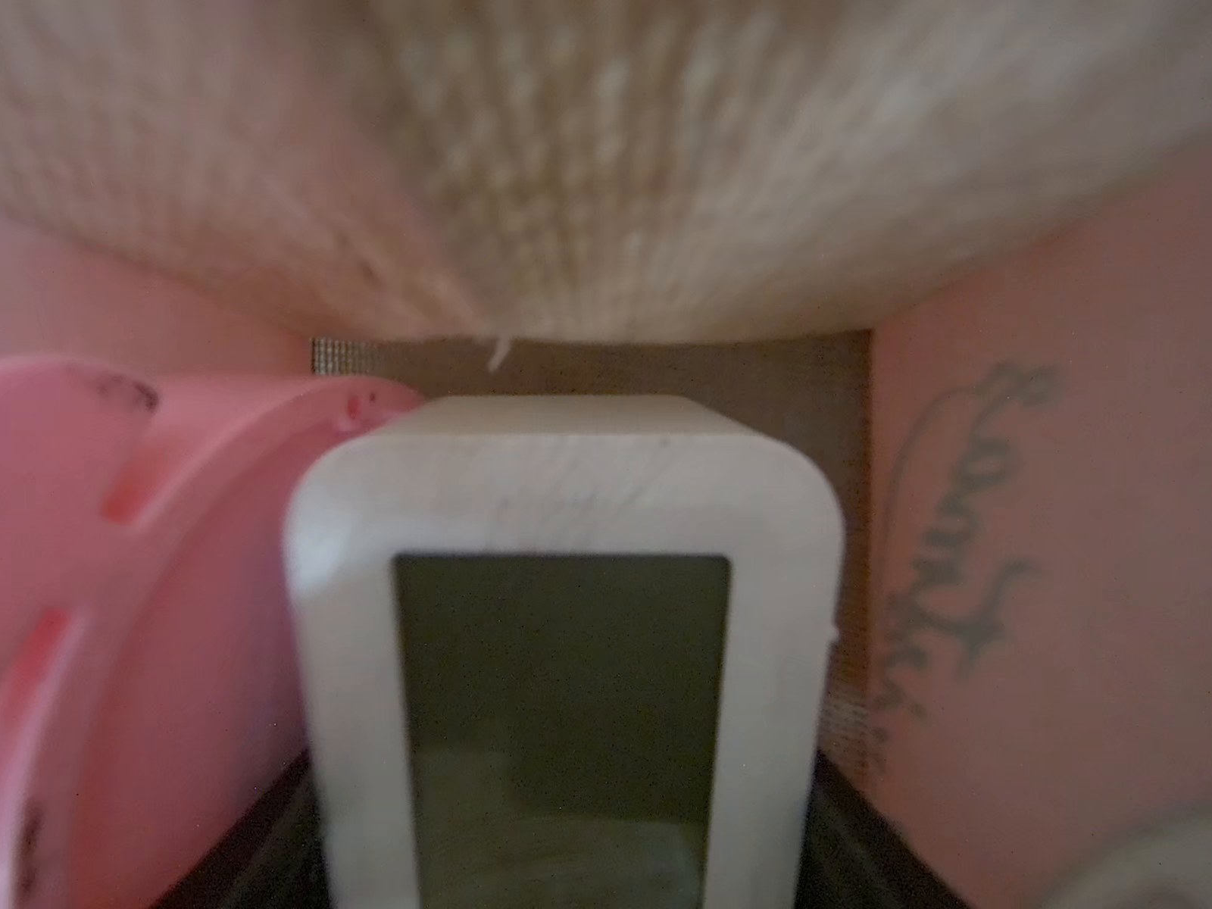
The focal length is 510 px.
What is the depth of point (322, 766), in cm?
7.0
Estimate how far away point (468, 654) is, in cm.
6.7
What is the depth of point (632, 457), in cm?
6.0
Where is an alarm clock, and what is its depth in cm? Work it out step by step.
Pixel: (562, 570)
Opposite edges: (297, 652), (827, 652)
Size in pixels = 827 - 297 = 530 px
Actual size ≈ 6.9 cm
Depth = focal length × actual size / size in pixels = 510 × 6.9 / 530 = 6.6 cm
